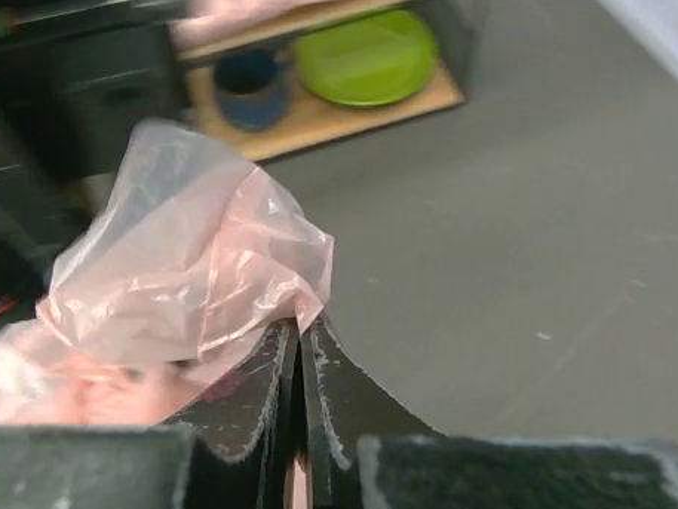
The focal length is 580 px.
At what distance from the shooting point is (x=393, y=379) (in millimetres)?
511

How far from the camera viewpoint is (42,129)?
0.14m

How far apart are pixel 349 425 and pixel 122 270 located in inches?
3.11

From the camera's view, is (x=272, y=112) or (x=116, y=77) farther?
(x=272, y=112)

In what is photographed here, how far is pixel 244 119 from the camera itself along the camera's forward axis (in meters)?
0.61

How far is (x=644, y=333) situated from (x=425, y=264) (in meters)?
0.20

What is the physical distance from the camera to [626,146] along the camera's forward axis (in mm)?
618

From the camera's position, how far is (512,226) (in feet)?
1.90

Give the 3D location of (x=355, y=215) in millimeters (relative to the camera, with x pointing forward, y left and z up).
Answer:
(591, -16, 39)

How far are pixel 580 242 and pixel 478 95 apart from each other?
207 mm

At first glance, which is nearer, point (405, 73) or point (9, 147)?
point (9, 147)

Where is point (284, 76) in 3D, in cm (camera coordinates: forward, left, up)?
(59.9, 5.7, 18.6)

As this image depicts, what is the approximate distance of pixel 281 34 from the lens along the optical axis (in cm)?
49.1

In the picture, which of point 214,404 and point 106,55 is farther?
point 106,55

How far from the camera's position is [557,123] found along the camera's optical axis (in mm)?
635

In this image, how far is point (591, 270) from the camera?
0.55 metres

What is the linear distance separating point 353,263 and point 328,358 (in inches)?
18.12

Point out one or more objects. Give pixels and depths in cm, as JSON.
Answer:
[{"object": "blue cup", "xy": [249, 86], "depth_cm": 60.4}, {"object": "green plate", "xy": [368, 55], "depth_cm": 65.1}]
